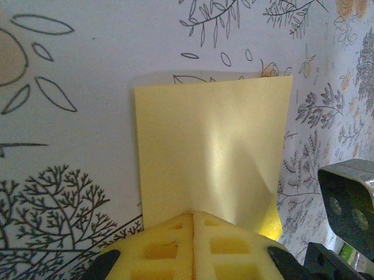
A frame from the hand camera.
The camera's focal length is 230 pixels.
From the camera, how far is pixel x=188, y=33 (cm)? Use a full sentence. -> Seen from the camera, pixel x=188, y=33 lies at a depth of 7.4 centimetres.
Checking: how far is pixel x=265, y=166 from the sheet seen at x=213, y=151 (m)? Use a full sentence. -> The Euclidean distance from pixel x=265, y=166 to the sheet seen at x=213, y=151 measures 0.049 metres.
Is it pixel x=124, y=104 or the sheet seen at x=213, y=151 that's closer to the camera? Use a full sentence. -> Comparing pixel x=124, y=104 and the sheet seen at x=213, y=151, the smaller distance from the camera belongs to pixel x=124, y=104.
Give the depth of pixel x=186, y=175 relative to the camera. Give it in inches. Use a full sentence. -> Pixel x=186, y=175 has a depth from the camera of 3.4 inches.
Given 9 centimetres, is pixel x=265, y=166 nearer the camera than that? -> No
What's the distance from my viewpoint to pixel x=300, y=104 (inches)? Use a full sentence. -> Measured from the camera, pixel x=300, y=104 is 5.7 inches away.
